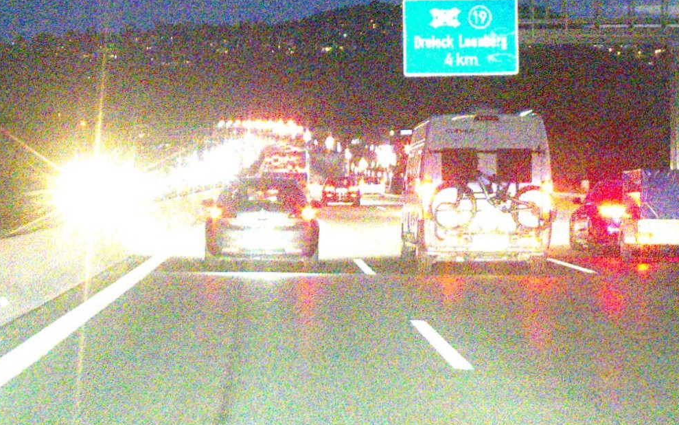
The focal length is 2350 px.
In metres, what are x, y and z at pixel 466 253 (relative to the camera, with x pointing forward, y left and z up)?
(34.62, -1.87, -0.60)

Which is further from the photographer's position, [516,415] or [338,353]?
[338,353]

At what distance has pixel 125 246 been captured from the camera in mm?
38539

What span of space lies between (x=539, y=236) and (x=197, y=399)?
1905 centimetres

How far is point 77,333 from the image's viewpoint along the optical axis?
73.9ft

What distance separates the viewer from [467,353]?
20.3 meters

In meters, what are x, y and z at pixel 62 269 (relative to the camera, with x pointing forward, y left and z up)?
(28.51, 3.36, -0.69)

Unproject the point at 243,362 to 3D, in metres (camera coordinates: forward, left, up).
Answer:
(19.16, 0.78, -1.22)

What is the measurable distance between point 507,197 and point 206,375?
56.1 feet

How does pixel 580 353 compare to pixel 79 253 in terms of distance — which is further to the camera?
pixel 79 253

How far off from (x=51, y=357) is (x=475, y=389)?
4.11 meters

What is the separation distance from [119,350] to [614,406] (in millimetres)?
5974

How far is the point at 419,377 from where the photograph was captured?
59.1ft

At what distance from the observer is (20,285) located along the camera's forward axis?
2433cm

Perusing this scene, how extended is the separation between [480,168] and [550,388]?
17.6m

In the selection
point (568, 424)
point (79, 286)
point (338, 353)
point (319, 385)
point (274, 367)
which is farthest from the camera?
point (79, 286)

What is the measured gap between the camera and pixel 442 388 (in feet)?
56.3

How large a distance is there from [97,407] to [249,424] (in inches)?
52.4

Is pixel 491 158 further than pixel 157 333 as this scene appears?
Yes

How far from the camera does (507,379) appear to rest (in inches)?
705

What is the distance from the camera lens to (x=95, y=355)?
19683 millimetres

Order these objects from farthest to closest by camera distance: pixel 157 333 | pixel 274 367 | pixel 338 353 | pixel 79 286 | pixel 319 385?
pixel 79 286, pixel 157 333, pixel 338 353, pixel 274 367, pixel 319 385

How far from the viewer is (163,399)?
1610cm
